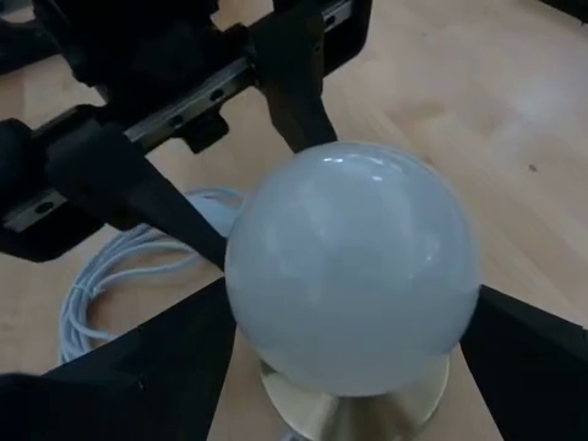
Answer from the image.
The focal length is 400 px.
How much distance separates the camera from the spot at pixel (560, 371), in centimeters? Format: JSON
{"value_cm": 6.5}

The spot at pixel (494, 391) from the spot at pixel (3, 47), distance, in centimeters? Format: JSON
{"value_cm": 58.4}

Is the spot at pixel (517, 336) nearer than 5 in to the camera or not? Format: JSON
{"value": true}

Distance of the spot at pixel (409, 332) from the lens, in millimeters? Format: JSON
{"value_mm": 85}

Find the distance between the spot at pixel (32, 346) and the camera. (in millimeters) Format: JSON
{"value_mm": 252}

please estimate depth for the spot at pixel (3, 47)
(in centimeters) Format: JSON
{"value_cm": 46.5}

